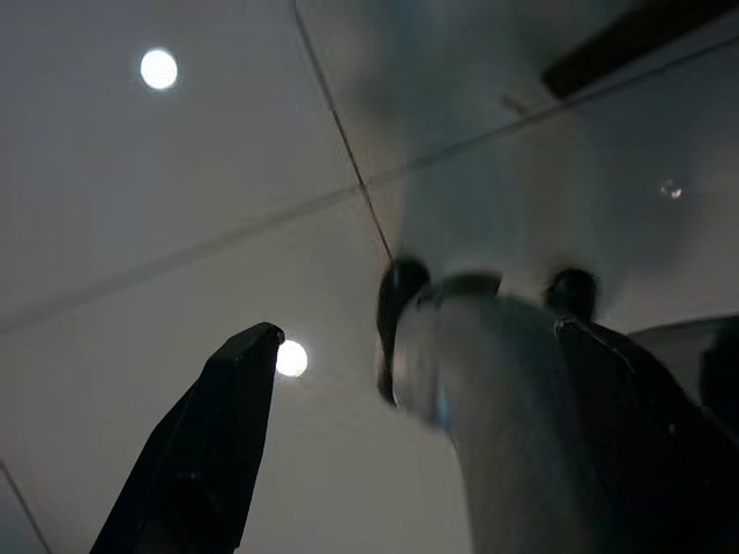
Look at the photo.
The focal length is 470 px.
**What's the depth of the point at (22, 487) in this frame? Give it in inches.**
26.2 in.

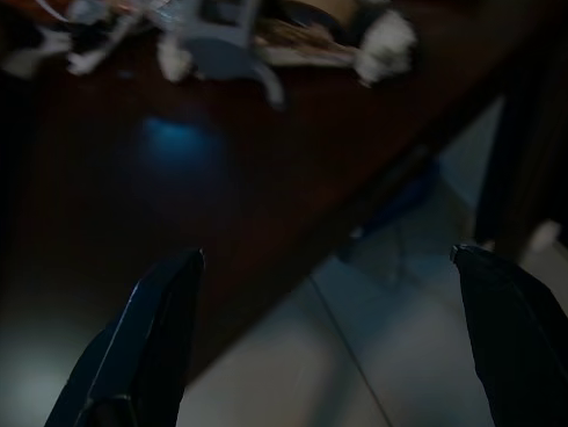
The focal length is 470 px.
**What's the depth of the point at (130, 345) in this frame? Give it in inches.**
2.9 in.

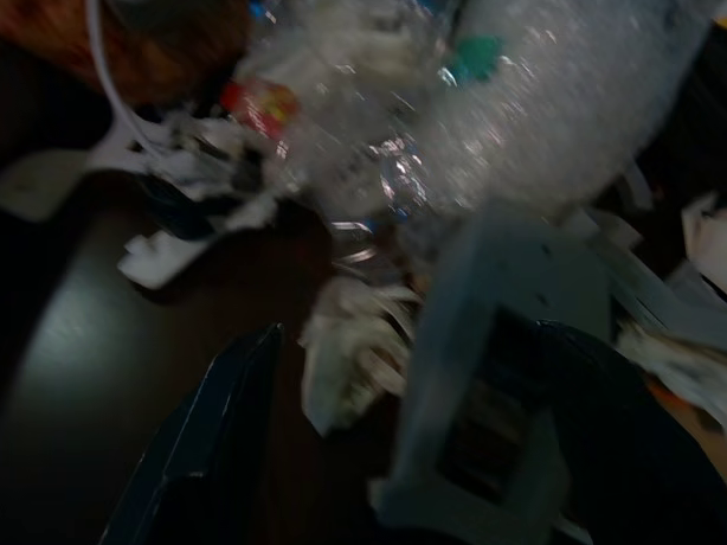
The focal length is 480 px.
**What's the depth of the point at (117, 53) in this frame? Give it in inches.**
7.8 in.

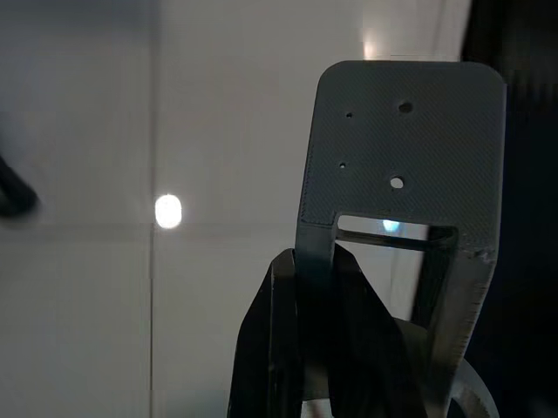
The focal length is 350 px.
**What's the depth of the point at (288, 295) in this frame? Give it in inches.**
3.2 in.

